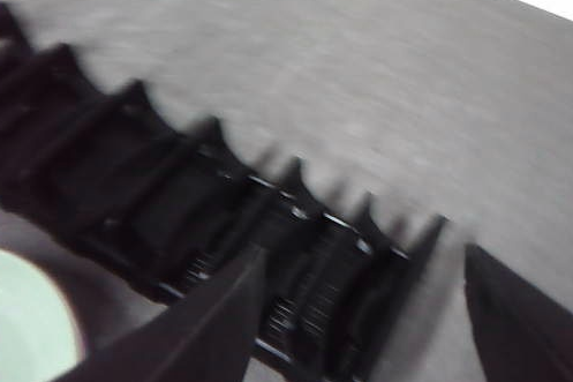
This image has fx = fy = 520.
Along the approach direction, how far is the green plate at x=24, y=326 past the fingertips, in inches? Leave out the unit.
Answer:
6.6
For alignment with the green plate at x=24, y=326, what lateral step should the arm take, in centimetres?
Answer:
22.0 to the left
